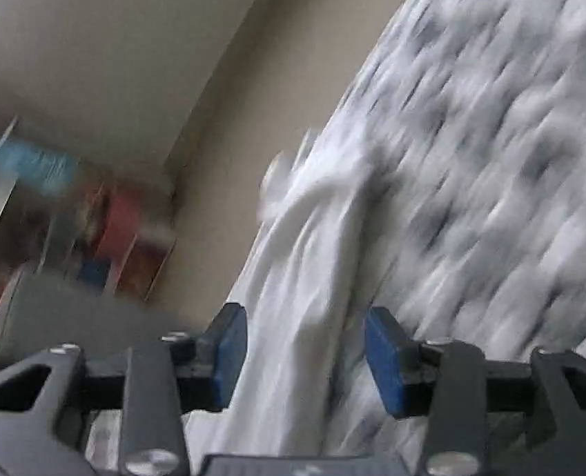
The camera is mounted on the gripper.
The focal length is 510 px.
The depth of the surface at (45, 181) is 150.7 cm.
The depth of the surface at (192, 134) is 196.9 cm.
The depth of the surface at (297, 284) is 22.1 cm.
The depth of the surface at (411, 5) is 24.9 cm.
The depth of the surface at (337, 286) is 19.3 cm.
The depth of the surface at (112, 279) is 178.1 cm.
